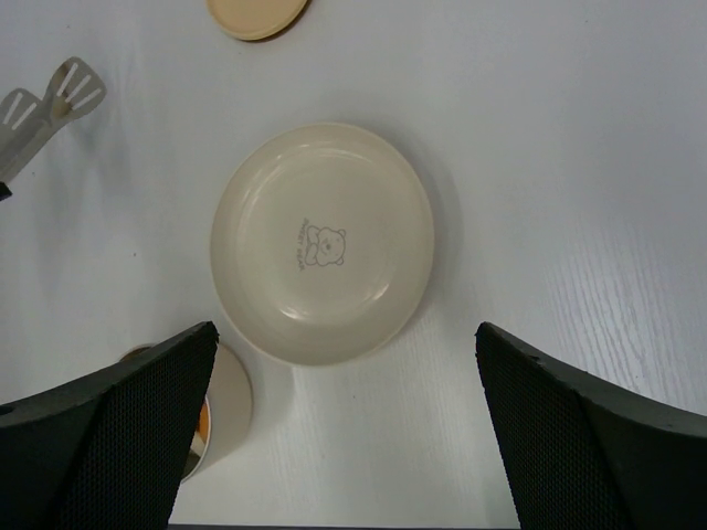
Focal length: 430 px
Before the grasp: does the cream plate at (x=320, y=177) fit within a 480 mm grip aperture? Return a boolean.
True
Please estimate how far the lunch box at (x=230, y=400) lies from the cream plate at (x=320, y=177). Give it in mm. No need to be exact. Answer in a sentence.
It comes to 201 mm.
I'd like the distance from the camera to the cream plate at (x=320, y=177). Give it in mm. No need to be exact. Tell me briefly.
Close to 370 mm.
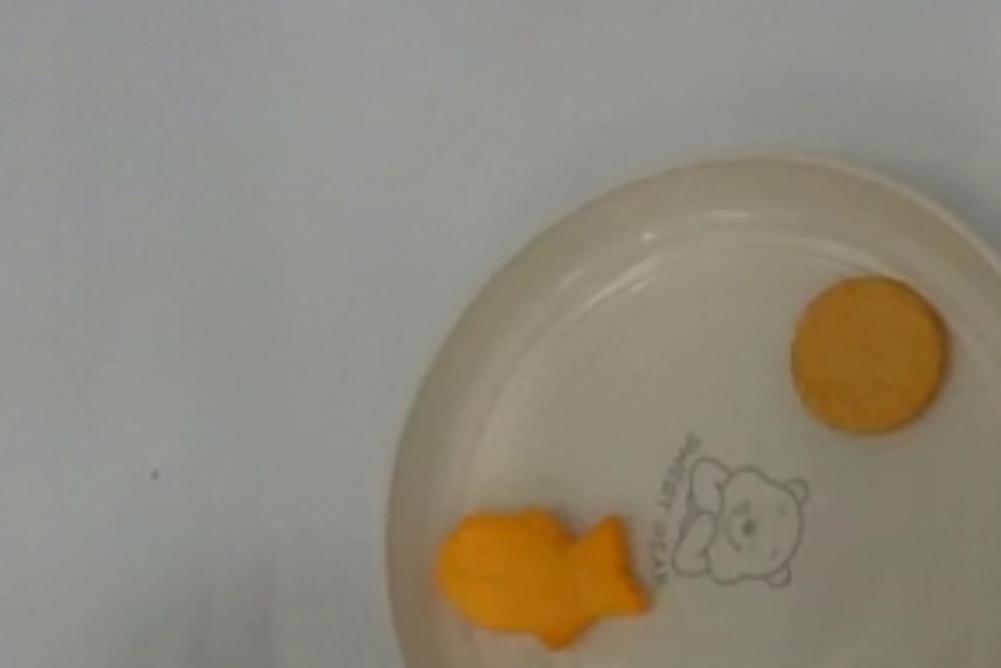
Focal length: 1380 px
Before the grasp: does the round orange cookie at (x=873, y=354) fit within a 74 mm grip aperture? Return a boolean.
True
Please estimate how far the round orange cookie at (x=873, y=354) lies from the orange fish at (x=533, y=575). Give it in mm. No need to be exact. Answer in a sentence.
It comes to 111 mm.
I'd like the distance from the camera to the orange fish at (x=533, y=575). Give it in mm. No need to be exact. Tell me briefly.
Close to 385 mm.
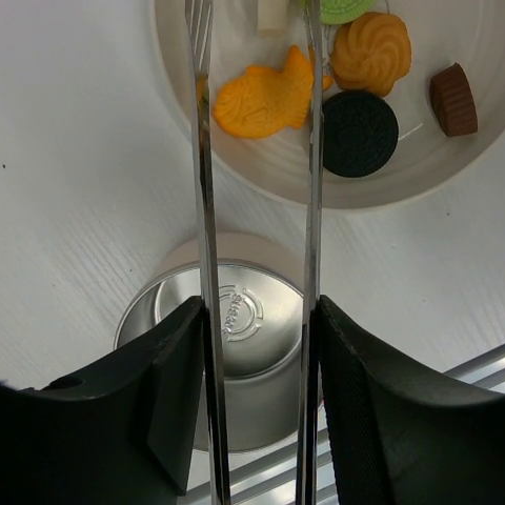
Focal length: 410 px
Before the grasp: does the food at (x=360, y=132) fit within a 76 mm grip aperture? Return a boolean.
True
Please estimate how far the food at (x=360, y=132) lies from the lunch box at (x=240, y=358). Give it in mm. No need to be exact. Answer in a sentence.
It comes to 162 mm.
I'd like the distance from the camera to the food at (x=360, y=132). Give it in mm. No need to be exact. Tell me briefly.
Close to 217 mm.
